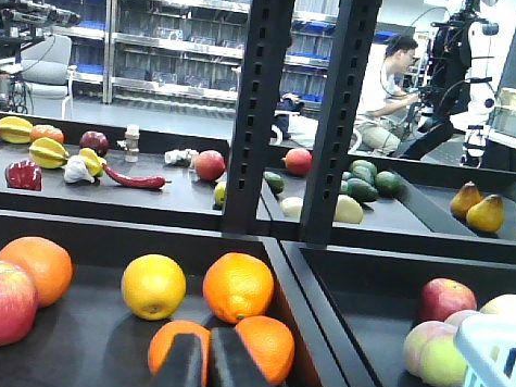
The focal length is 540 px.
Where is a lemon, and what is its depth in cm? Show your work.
Position in the image: (154, 283)
Edge pixels: (153, 254), (153, 320)
Span in pixels = 320 − 254 = 66 px
Actual span ≈ 8.3 cm
Distance from the camera = focal length × actual span / span in pixels = 540 × 8.3 / 66 = 67.9 cm
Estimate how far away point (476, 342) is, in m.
0.43
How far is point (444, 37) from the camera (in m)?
2.48
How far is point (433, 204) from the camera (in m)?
1.27
